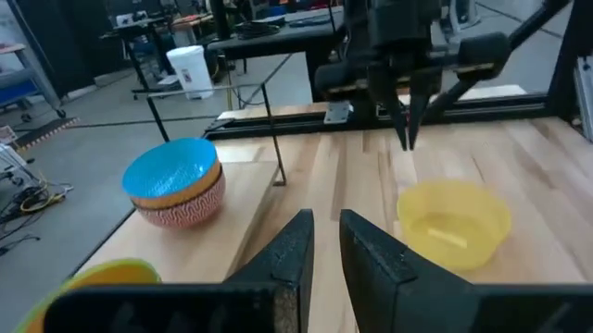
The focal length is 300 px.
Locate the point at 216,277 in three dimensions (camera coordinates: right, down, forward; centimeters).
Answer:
(-9.1, 11.9, 32.8)

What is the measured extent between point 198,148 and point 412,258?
0.37 metres

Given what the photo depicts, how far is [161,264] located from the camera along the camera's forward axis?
0.36 m

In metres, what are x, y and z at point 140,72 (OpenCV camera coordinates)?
(-2.060, -1.258, 3.866)

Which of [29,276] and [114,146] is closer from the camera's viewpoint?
[29,276]

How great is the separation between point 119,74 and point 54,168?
106.47 inches

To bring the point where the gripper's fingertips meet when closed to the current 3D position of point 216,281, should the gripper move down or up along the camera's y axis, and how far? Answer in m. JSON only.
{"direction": "down", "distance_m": 0.103}

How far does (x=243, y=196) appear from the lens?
0.43 m

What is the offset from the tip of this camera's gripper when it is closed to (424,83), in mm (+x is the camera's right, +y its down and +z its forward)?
(115, -105, 189)

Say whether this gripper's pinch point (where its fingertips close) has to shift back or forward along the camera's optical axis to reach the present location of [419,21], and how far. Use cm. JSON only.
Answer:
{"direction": "forward", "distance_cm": 14.7}

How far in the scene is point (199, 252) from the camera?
0.36 meters

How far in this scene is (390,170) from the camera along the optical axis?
496mm

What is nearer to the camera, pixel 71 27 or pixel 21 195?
pixel 21 195

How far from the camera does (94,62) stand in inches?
175.98

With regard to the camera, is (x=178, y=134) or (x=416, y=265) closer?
(x=416, y=265)

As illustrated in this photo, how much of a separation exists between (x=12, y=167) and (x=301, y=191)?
3.15 m

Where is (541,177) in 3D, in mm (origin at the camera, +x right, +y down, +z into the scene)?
(347, 11, 424)

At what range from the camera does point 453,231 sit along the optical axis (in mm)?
371

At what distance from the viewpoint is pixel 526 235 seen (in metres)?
0.35

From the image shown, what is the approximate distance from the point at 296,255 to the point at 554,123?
65.9cm

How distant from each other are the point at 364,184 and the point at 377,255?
1.368 ft

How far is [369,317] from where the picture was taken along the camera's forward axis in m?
0.07

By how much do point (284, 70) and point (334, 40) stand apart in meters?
2.93

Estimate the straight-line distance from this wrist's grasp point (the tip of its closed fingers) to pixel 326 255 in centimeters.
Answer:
28.3

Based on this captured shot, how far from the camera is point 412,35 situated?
0.26 metres

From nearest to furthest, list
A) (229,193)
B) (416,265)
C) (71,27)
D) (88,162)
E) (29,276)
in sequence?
(416,265), (229,193), (29,276), (88,162), (71,27)

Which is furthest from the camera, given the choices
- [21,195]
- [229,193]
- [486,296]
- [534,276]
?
[21,195]
